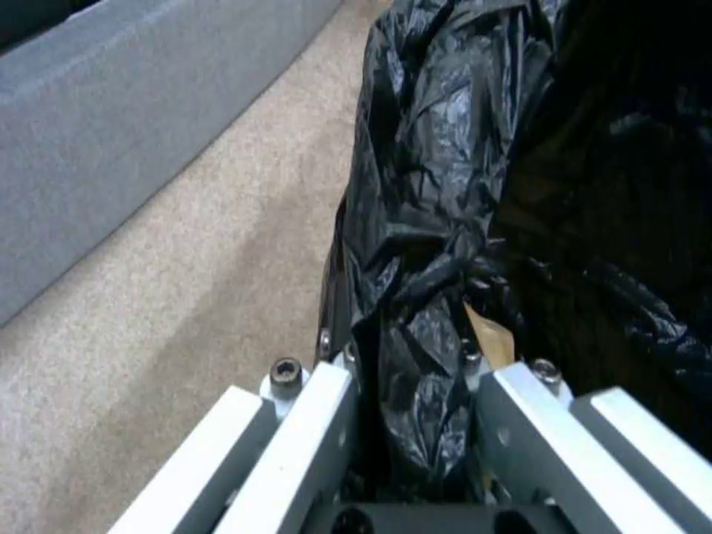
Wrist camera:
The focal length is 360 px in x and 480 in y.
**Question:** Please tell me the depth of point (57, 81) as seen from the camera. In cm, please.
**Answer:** 33.6

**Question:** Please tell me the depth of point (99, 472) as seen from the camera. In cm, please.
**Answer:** 34.7

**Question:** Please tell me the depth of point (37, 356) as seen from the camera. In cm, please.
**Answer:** 38.6

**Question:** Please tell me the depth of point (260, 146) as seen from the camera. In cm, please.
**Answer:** 57.1

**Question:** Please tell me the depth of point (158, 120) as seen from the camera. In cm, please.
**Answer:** 45.1

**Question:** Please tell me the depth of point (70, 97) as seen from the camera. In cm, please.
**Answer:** 35.2

